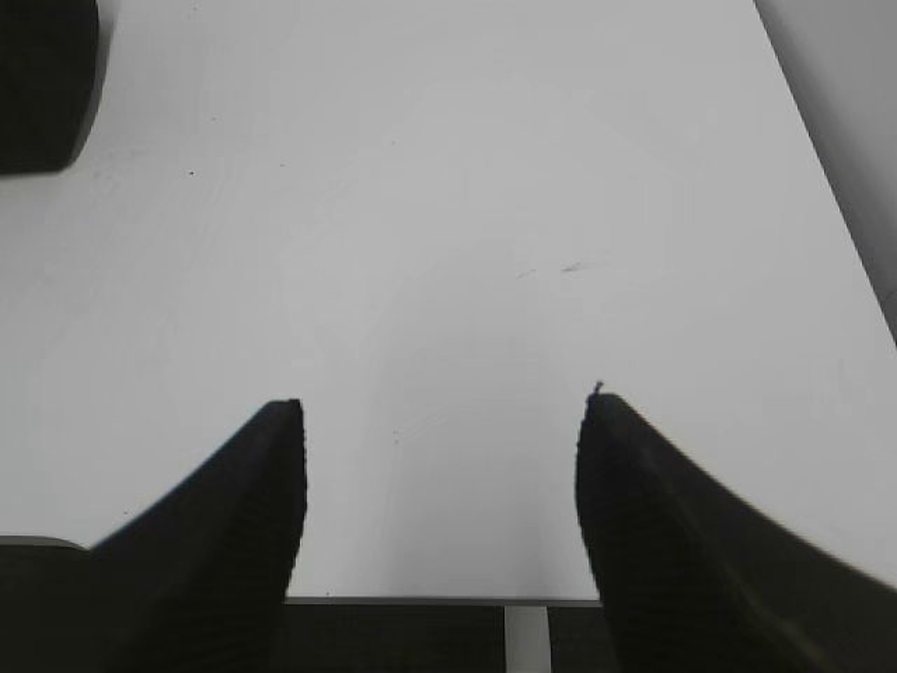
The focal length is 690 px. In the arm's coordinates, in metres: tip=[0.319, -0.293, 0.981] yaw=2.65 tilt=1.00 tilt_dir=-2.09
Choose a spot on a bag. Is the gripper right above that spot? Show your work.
Bag: at (42, 77)
Going straight down, the gripper lands at: (420, 635)
Error right in the picture ≈ -0.213 m
Error up in the picture ≈ 0.282 m
Picture right, in the arm's axes = (cos(yaw), sin(yaw)) = (cos(2.65), sin(2.65)) = (-0.882, 0.472)
Picture up, in the arm's axes = (-sin(yaw), cos(yaw)) = (-0.472, -0.882)
Move = error right × picture right + error up × picture up = -0.213 × (-0.882, 0.472) + 0.282 × (-0.472, -0.882) = (0.055, -0.349) m
Goal = tip + move = (0.319, -0.293) + (0.055, -0.349) = (0.374, -0.642) m
Length of the move = √(0.055² + (-0.349)²) = 0.353 m
Lined up (within 0.02 m)? 0.353 ≥ 0.02, so no
